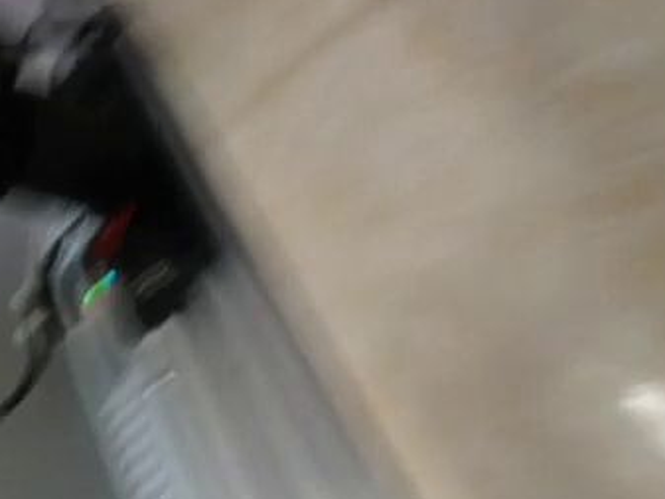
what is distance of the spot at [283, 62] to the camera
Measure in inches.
Maybe 16.9 in.

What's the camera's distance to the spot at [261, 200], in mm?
It's about 421 mm away.

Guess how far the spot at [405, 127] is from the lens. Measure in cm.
36.0 cm.

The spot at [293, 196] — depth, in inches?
Depth: 15.9 in.

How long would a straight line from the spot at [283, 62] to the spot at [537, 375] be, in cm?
They're about 19.7 cm apart.

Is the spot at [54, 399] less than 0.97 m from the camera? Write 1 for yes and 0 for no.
1

